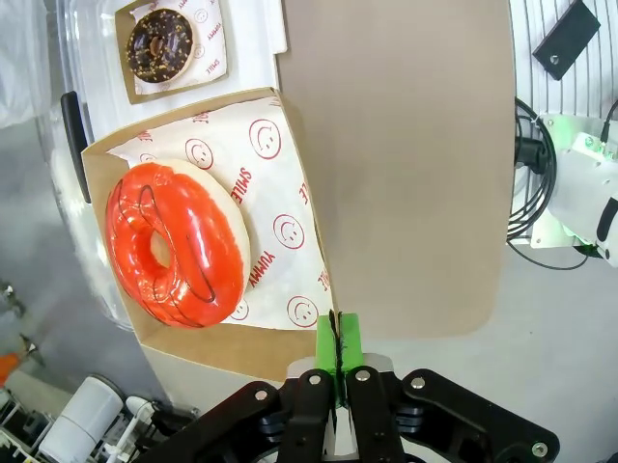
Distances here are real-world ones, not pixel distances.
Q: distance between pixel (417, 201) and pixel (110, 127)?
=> Approximately 40 cm.
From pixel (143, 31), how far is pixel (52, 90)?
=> Approximately 16 cm.
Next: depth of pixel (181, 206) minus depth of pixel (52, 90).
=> Approximately -20 cm.
